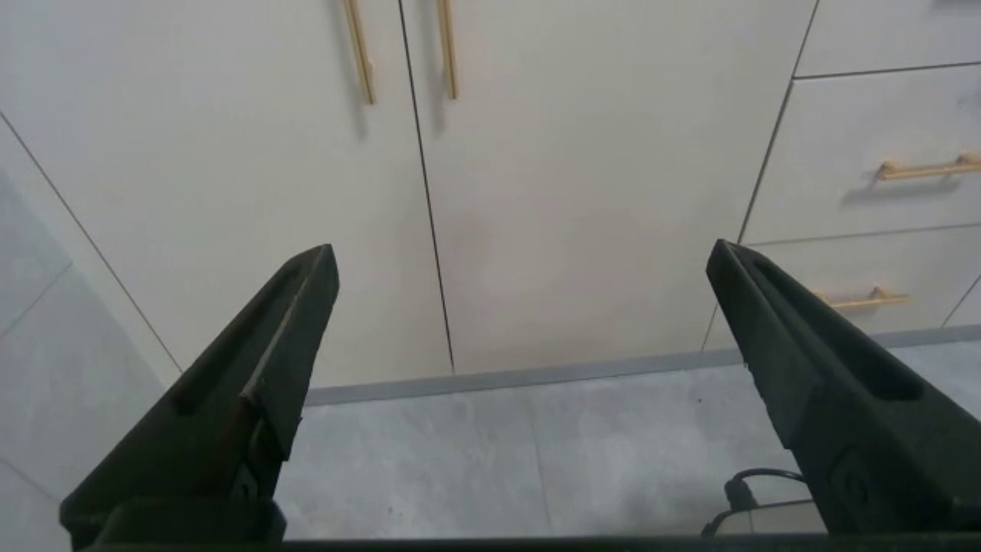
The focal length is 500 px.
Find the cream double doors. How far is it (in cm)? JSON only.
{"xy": [598, 184], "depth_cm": 59.8}
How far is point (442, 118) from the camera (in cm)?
52.9
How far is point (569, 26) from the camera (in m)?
0.483
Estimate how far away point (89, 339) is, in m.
0.616
